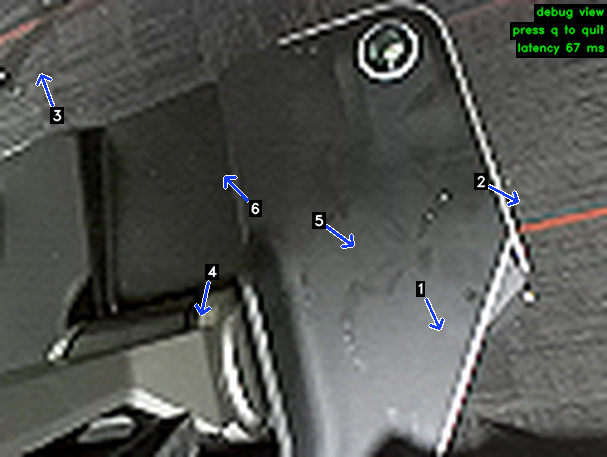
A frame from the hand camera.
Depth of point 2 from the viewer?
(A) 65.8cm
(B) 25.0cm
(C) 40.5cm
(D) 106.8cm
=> A
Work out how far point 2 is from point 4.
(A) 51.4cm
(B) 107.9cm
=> A
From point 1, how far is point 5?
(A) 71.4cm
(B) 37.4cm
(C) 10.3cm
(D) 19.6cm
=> C
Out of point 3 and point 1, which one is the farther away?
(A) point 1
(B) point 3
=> B
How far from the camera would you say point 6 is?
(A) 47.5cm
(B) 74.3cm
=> A
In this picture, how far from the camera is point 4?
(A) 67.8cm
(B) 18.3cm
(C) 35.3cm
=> C
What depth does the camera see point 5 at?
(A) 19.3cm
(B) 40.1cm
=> B
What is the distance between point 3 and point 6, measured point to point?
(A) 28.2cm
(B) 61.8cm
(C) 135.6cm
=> B
